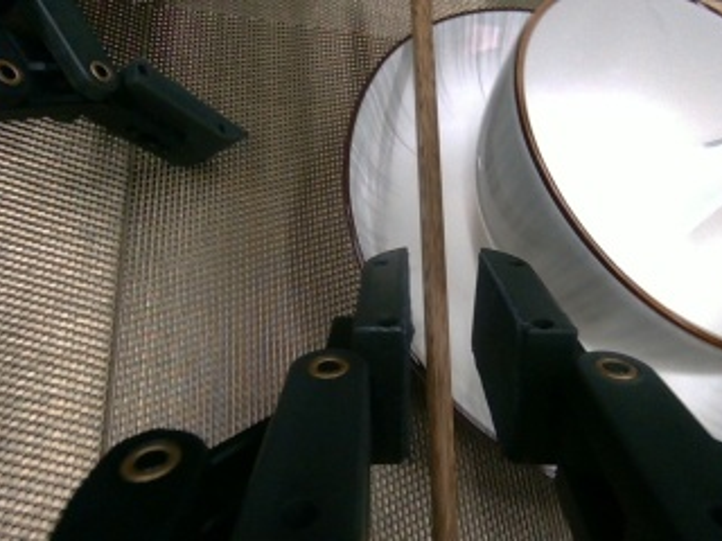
Say the depth of the chopstick seen at (432, 226).
~11.0 centimetres
how far away is the plate seen at (395, 170) from the camera in this shot
~15.9 centimetres
Camera-to-point (542, 501) range?
~15.0 centimetres
I need to know which of point (540, 95) and point (283, 68) is farther from the camera.
point (283, 68)
